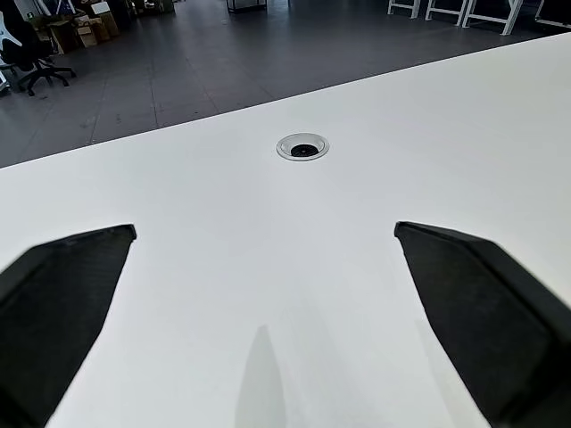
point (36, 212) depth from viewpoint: 30 centimetres
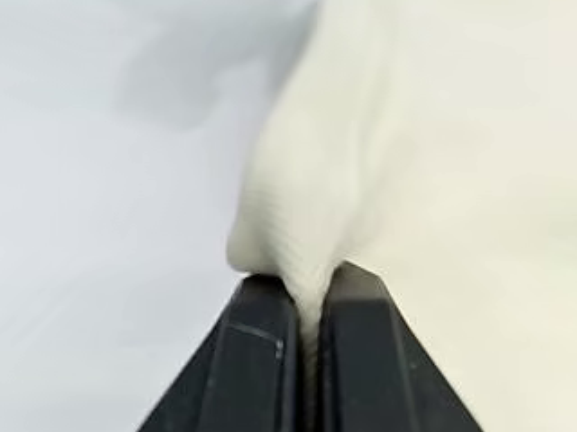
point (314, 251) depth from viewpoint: 8 centimetres
